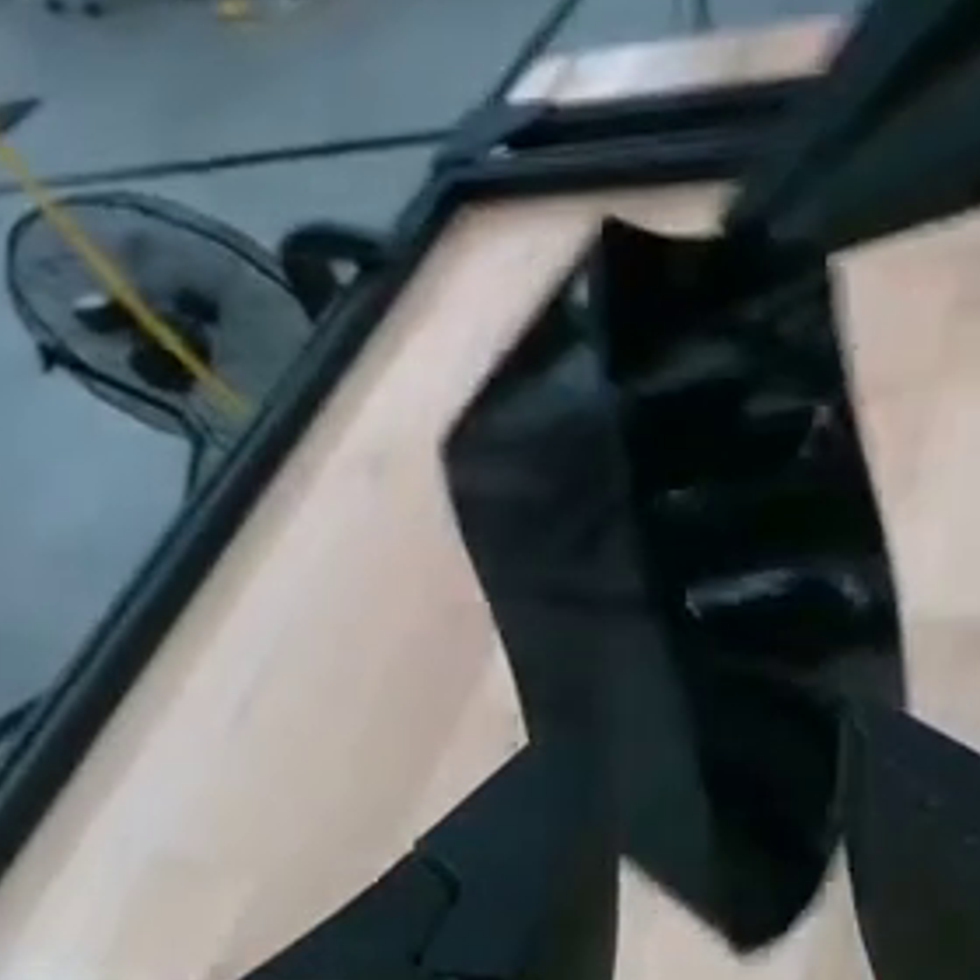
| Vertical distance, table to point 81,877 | 0.00 m. |
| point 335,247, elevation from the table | 0.02 m. |
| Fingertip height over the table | 0.22 m. |
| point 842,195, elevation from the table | 0.22 m. |
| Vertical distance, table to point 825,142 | 0.23 m. |
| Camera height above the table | 0.31 m. |
